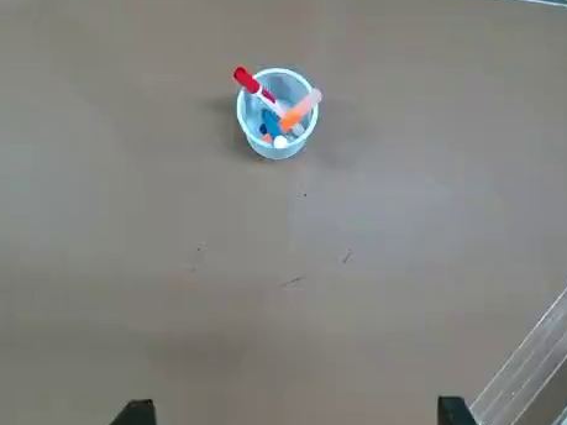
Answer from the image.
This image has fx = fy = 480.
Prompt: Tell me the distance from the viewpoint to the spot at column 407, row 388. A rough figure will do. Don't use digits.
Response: sixty-two centimetres

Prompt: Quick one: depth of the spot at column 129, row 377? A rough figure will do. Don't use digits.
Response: sixty-two centimetres

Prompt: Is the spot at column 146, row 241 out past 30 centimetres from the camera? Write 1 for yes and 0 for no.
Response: 1

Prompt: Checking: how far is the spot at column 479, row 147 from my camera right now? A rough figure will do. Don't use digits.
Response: sixty-three centimetres

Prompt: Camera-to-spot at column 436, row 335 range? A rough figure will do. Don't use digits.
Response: sixty-two centimetres

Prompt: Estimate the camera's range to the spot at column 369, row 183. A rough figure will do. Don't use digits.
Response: sixty-three centimetres

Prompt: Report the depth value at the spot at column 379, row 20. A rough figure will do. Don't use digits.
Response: sixty-five centimetres

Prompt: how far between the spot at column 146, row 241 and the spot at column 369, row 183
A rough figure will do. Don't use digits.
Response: thirty centimetres

